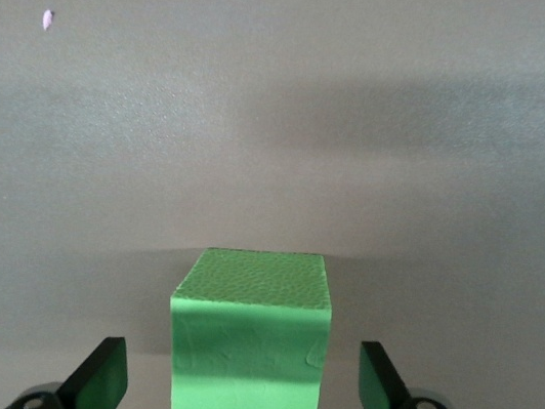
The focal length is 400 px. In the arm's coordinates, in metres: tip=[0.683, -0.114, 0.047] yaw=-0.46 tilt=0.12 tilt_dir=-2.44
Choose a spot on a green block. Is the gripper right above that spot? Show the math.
Green block: at (252, 310)
Where the gripper would land: (243, 361)
Error right in the image ≈ 0.005 m
Error up in the image ≈ 0.028 m
Image right, in the arm's axes = (cos(yaw), sin(yaw)) = (cos(-0.46), sin(-0.46)) = (0.896, -0.444)
Image up, in the arm's axes = (-sin(yaw), cos(yaw)) = (0.444, 0.896)
Move = error right × image right + error up × image up = 0.005 × (0.896, -0.444) + 0.028 × (0.444, 0.896) = (0.017, 0.023) m
New position = tip + move = (0.683, -0.114) + (0.017, 0.023) = (0.700, -0.091) m
Distance to move = √(0.017² + 0.023²) = 0.029 m
Lined up (within 0.02 m)? 0.029 ≥ 0.02, so no
